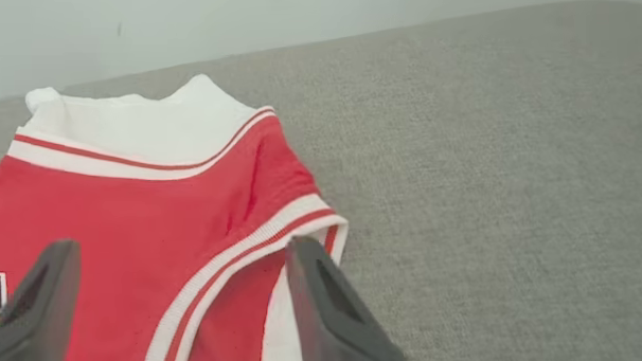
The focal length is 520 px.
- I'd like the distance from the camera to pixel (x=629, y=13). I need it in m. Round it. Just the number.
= 0.46
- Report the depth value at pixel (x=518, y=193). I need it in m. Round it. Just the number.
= 0.24
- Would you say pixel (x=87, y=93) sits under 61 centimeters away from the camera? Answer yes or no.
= Yes.
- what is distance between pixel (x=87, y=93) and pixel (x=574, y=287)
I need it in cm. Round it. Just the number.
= 35
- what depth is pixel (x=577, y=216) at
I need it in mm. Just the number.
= 233
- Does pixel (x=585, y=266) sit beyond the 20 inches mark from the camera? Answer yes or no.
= No.
